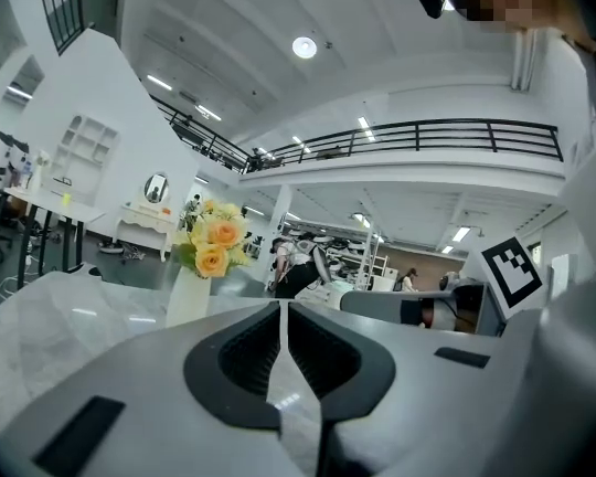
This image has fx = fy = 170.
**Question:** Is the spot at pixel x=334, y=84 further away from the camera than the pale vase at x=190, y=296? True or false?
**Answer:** True

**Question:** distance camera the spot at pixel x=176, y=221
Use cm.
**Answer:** Roughly 293.2cm

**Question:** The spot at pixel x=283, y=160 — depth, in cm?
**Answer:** Roughly 493.5cm

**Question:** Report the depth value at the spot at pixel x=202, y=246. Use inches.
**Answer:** Roughly 7.5in

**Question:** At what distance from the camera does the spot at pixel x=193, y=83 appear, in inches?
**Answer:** Roughly 169.1in

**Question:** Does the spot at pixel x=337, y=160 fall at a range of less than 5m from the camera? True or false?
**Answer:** True

